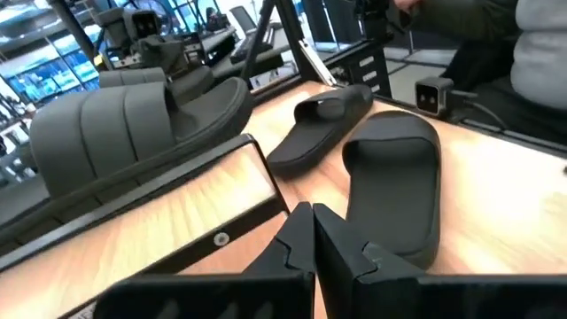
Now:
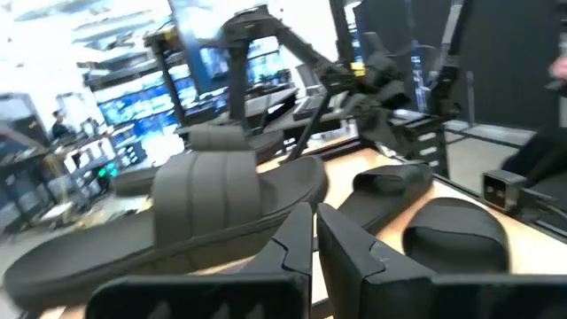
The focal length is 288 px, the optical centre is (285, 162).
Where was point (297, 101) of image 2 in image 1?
[236, 44]
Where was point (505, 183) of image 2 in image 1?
[436, 89]
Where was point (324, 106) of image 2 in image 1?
[258, 41]
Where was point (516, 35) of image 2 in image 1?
out of view
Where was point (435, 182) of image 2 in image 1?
[375, 101]
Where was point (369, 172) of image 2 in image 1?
[309, 99]
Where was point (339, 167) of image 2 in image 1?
[283, 103]
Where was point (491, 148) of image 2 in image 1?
[430, 72]
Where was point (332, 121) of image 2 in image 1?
[272, 59]
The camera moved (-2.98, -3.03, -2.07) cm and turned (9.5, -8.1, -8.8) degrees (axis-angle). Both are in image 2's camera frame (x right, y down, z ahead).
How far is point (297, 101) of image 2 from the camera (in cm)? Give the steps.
In image 1: (236, 44)
Lens distortion: small
Without the rotation = (236, 44) rotated by (-9.5, 8.1, 8.8) degrees = (292, 95)
Disparity in y = 95 - 101 = -6 px, too small to triangulate
Depth by eye ~ 153.2 cm
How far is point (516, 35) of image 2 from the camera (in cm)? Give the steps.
In image 1: out of view, so can't triangulate
Depth by eye ~ 225.8 cm
